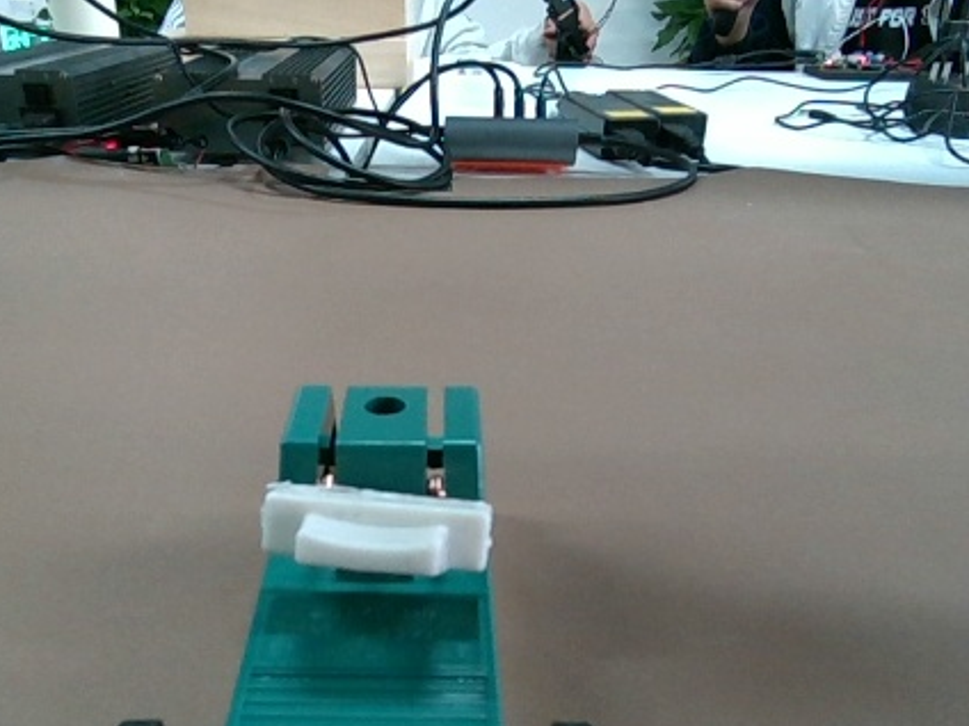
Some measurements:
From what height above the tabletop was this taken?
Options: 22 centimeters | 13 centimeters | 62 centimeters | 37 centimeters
13 centimeters
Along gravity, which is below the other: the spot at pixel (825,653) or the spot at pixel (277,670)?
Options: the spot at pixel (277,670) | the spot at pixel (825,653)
the spot at pixel (825,653)
